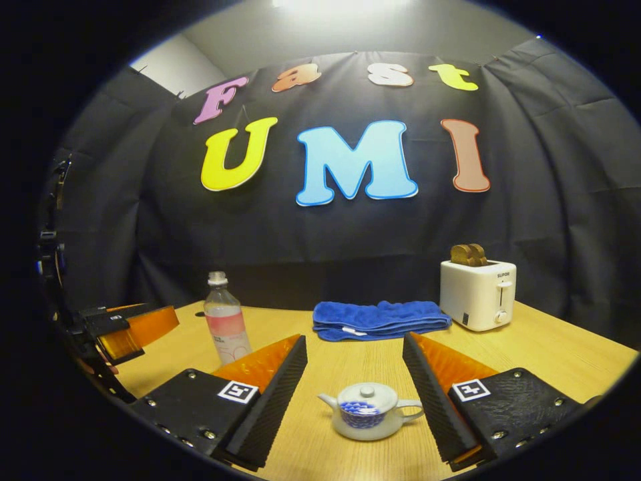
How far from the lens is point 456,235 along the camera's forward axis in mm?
568

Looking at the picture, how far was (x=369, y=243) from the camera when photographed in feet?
2.02

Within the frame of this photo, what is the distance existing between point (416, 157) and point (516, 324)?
0.63 m

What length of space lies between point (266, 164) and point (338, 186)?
28.7 cm

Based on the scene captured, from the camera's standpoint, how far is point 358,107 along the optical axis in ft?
2.15

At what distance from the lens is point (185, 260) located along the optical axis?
0.77 meters

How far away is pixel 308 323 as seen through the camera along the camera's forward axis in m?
0.54

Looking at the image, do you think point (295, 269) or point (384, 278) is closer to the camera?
point (384, 278)

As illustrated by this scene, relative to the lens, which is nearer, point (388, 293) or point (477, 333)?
point (477, 333)

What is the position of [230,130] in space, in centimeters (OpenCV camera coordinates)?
(-40.4, -52.3, 73.7)

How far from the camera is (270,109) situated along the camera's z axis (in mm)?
736

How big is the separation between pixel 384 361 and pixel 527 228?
2.219ft

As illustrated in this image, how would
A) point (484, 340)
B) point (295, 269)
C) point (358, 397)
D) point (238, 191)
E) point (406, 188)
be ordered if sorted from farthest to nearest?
point (238, 191) → point (295, 269) → point (406, 188) → point (484, 340) → point (358, 397)

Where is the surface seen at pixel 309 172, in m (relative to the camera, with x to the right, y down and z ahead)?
(-0.041, -0.251, 0.668)

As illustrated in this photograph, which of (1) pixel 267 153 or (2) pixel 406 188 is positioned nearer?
(2) pixel 406 188

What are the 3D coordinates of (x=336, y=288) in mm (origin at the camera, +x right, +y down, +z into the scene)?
(48, 167, 641)

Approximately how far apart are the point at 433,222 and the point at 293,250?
0.45m

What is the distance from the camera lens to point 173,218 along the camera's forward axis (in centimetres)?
77.7

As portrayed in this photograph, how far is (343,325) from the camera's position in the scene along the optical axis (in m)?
0.46

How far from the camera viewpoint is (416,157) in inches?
23.27

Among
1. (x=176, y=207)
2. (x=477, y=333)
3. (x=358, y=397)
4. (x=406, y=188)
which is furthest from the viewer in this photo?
(x=176, y=207)

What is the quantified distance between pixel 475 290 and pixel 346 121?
731mm

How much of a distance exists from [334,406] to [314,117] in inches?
35.40
